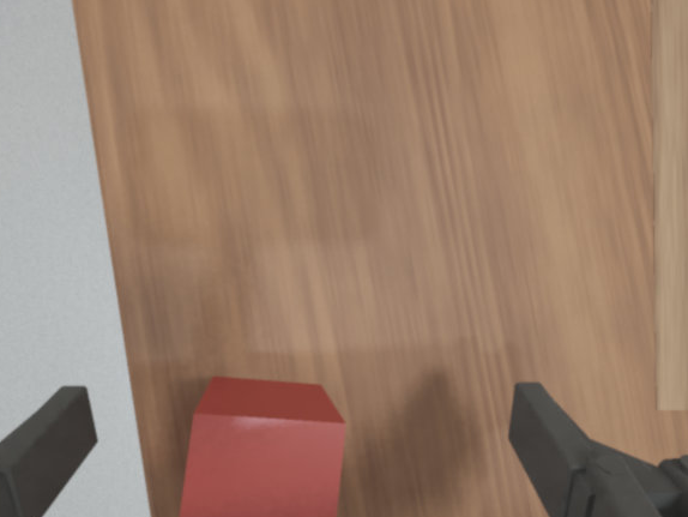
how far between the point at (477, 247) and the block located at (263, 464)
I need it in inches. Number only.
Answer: 3.7
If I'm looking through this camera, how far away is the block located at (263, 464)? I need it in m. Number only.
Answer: 0.092
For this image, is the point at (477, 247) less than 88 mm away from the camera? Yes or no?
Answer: No.
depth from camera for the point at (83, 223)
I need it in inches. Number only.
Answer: 39.3
